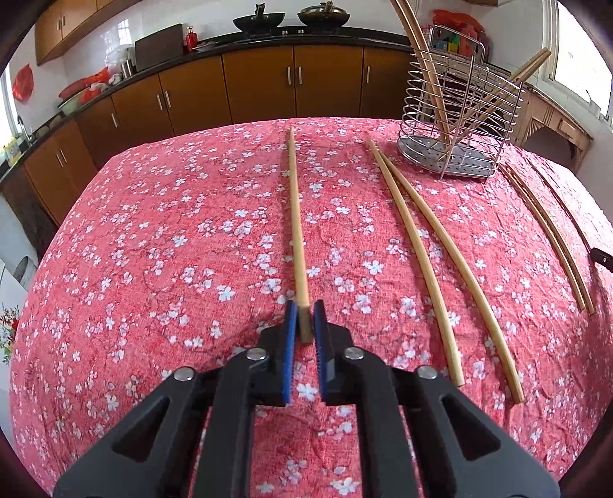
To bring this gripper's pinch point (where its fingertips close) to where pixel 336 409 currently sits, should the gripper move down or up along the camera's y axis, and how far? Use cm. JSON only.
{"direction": "down", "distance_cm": 4.2}

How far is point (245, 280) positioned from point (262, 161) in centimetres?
14.1

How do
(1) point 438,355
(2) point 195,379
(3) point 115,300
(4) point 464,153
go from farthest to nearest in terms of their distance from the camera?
(4) point 464,153 → (3) point 115,300 → (1) point 438,355 → (2) point 195,379

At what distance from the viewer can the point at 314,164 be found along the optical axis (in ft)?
0.73

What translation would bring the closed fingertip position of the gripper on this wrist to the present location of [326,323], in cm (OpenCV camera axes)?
(0.9, -0.2, -3.0)

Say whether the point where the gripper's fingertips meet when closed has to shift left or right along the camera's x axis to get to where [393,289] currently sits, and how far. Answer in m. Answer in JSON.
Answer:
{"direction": "right", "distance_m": 0.054}

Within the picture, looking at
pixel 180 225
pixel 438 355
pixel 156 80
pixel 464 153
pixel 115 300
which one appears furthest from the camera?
pixel 156 80

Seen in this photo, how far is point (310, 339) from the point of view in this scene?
11.6cm

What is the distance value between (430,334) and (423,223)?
91 millimetres

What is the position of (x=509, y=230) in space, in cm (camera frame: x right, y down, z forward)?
(19.9, -1.8, 16.8)

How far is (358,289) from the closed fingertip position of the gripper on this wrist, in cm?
3.4

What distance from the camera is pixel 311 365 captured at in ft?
0.36

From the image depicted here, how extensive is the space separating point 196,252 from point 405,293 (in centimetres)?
14.3

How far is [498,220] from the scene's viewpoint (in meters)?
0.18

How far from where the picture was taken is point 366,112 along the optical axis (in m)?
1.21

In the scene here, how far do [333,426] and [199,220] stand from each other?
17.2cm

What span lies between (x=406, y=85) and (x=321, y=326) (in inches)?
58.92

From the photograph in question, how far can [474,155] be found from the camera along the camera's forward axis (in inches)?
9.15

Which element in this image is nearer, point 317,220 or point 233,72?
point 317,220

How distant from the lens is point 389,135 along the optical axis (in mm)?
274

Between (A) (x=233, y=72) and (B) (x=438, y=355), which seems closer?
(B) (x=438, y=355)

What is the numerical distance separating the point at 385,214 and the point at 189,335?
16.2cm

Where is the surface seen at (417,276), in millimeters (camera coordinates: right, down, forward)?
(72, 17, 141)

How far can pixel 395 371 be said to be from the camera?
2.87 inches

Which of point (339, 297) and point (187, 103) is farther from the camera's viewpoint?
point (187, 103)

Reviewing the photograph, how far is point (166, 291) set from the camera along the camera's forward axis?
13.6cm

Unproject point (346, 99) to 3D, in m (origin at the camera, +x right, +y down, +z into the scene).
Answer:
(0.228, -0.849, 1.141)
